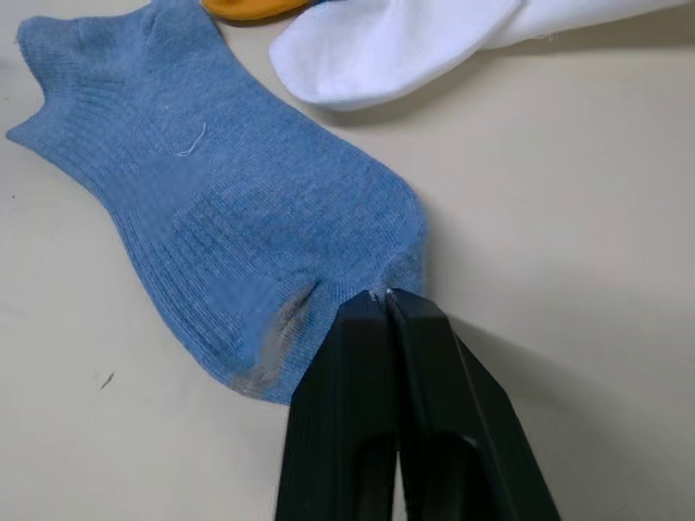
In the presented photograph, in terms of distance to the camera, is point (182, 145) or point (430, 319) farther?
point (182, 145)

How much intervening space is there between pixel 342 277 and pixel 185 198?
0.207ft

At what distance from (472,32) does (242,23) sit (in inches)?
4.36

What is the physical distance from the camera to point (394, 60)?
6.02 inches

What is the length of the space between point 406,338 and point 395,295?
17 mm

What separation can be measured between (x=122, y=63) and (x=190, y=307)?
5.06 inches

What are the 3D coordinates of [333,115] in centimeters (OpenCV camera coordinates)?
(-0.5, -5.4, 16.2)

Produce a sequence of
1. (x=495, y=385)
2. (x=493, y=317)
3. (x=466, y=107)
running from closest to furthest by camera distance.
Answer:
(x=495, y=385) → (x=493, y=317) → (x=466, y=107)

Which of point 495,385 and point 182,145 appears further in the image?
point 182,145

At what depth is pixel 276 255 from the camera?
0.121m

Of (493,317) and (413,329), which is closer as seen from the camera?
(413,329)

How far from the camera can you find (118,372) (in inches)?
5.33

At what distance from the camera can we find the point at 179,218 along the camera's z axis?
0.445 ft

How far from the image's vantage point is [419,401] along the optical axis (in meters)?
0.062

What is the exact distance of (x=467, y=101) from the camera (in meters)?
0.154

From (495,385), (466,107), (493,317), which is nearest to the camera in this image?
(495,385)

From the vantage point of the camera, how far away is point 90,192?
159mm

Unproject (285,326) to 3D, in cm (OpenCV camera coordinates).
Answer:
(-1.6, 1.7, 11.1)

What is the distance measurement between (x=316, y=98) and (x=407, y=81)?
0.032 m

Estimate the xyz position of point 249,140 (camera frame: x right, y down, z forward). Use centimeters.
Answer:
(-3.4, -4.1, 14.8)

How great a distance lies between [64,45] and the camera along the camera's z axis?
0.600 feet

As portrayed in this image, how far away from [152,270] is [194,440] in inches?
2.03

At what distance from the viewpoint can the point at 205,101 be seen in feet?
0.543
